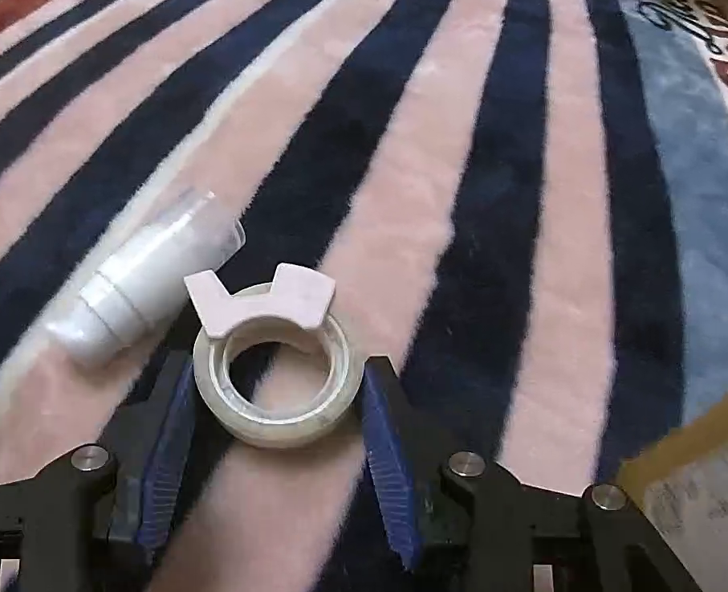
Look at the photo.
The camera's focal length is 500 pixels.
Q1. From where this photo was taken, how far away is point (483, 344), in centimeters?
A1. 14.1 cm

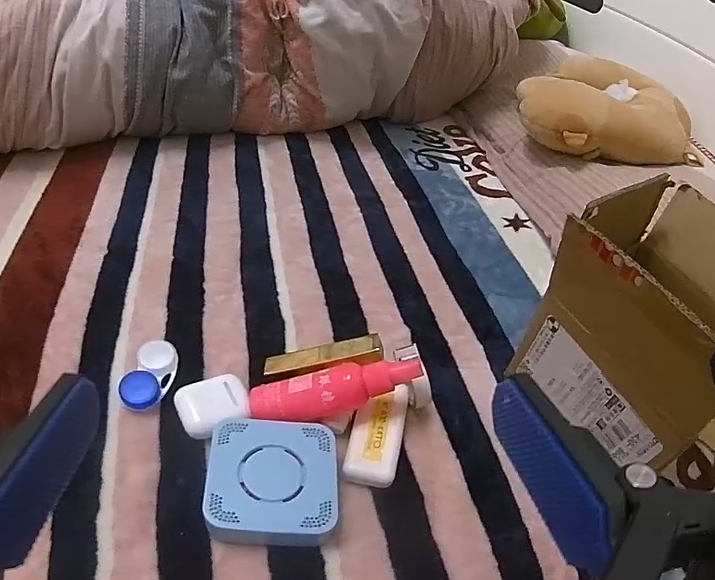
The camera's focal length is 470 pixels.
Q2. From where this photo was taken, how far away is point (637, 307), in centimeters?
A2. 23.6 cm

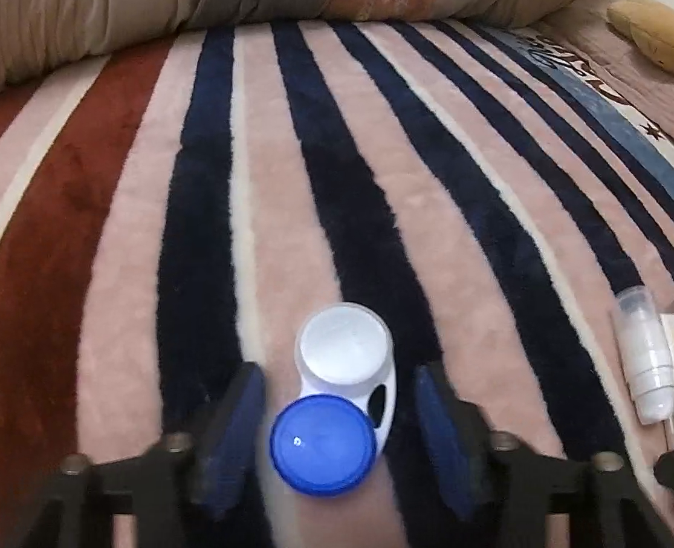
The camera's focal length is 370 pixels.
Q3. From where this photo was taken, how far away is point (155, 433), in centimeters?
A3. 10.3 cm

